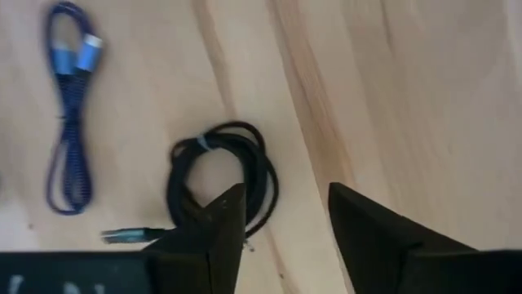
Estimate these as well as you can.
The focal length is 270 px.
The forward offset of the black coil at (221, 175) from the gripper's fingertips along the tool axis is 85 mm.
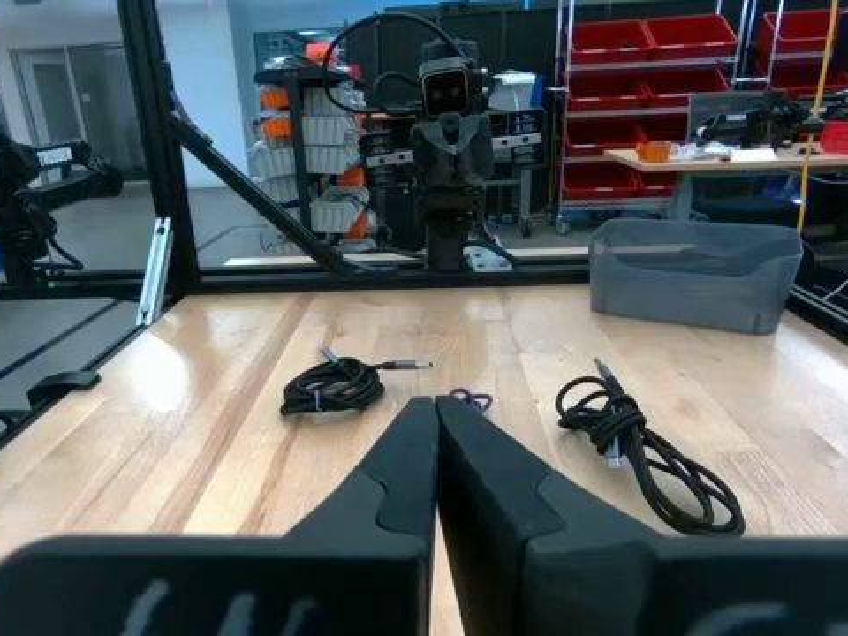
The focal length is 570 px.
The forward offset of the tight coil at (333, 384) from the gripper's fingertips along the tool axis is 321 mm.
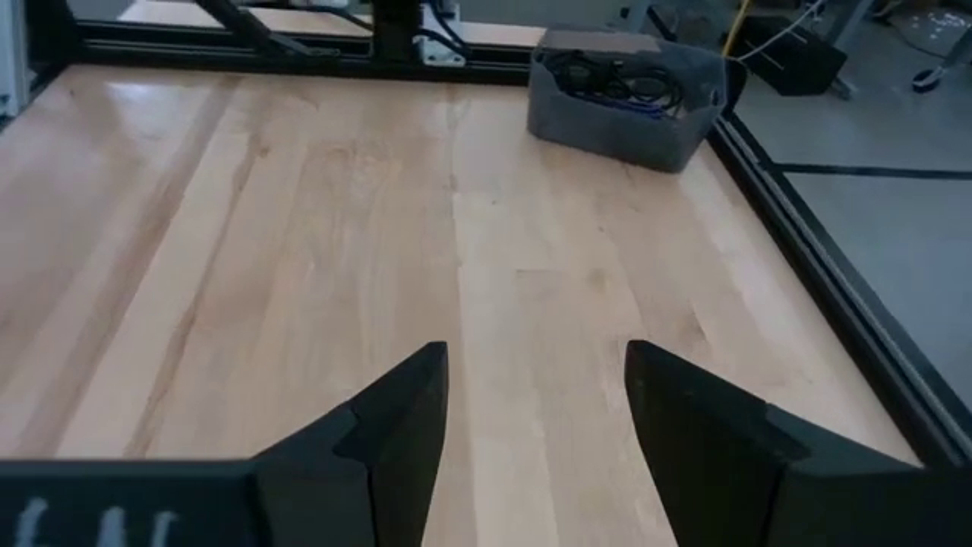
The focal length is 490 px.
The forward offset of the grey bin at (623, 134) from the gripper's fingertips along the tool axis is 407 mm.
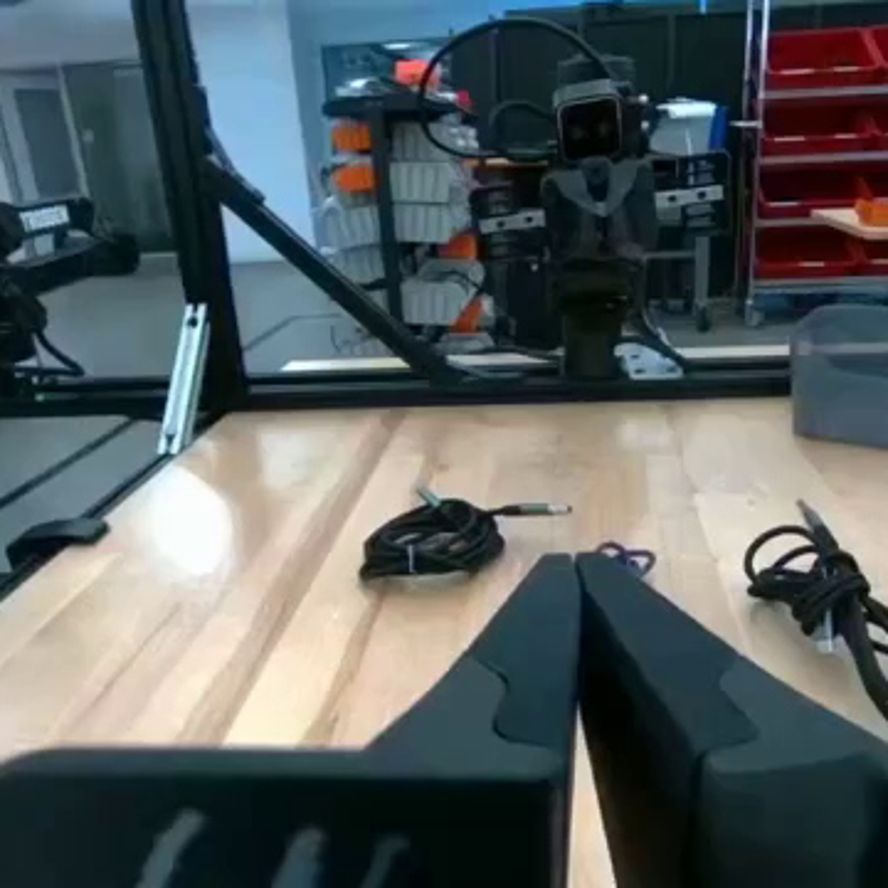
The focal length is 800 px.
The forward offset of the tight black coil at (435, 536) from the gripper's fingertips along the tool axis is 316 mm.
